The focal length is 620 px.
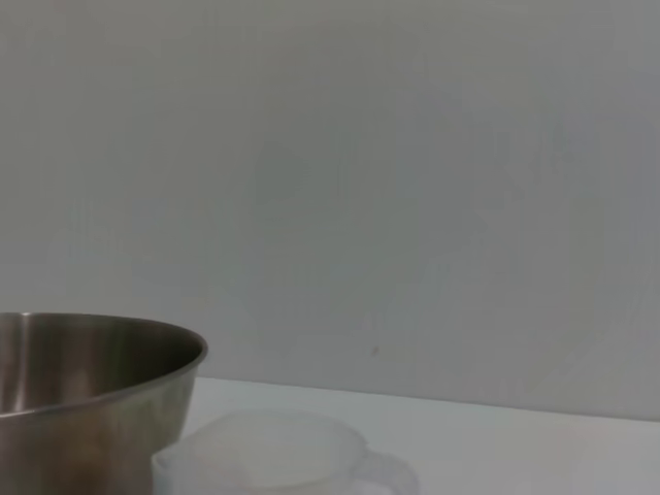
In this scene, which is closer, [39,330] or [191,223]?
[39,330]

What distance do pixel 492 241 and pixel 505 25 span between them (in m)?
0.17

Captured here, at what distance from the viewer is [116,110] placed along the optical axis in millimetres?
549

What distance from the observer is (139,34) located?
1.760 ft

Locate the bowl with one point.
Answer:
(93, 392)

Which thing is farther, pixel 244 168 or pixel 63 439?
pixel 244 168

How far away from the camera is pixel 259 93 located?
52.2 cm

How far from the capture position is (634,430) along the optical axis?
48.3 cm

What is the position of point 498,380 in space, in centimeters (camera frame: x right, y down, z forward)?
(13.3, 10.8, 51.6)

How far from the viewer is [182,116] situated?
53.8cm

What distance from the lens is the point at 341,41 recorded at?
0.50 m

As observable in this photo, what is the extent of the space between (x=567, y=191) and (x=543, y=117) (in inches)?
2.36

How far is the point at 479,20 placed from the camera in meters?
0.48

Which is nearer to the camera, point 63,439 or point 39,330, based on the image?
point 63,439

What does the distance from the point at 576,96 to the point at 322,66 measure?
7.83 inches

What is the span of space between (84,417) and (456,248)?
1.122ft

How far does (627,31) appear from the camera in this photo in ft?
1.52

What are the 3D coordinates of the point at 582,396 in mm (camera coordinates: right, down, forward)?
(196, 118, 505)
